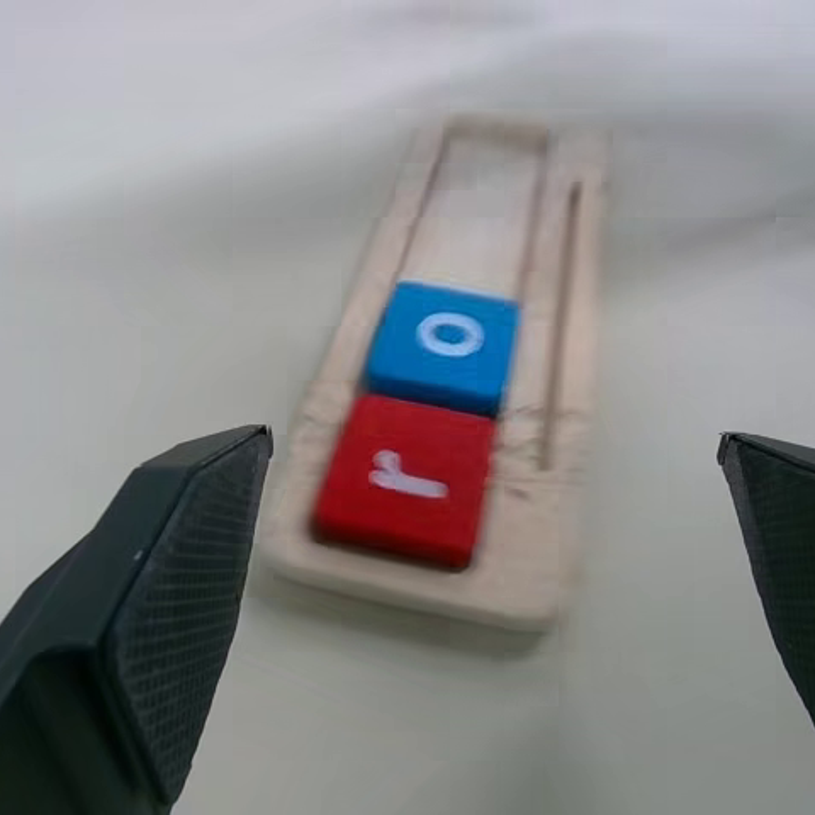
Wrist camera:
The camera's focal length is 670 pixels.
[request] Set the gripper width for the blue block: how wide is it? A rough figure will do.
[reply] 3 cm
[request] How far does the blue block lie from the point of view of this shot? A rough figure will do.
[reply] 14 cm
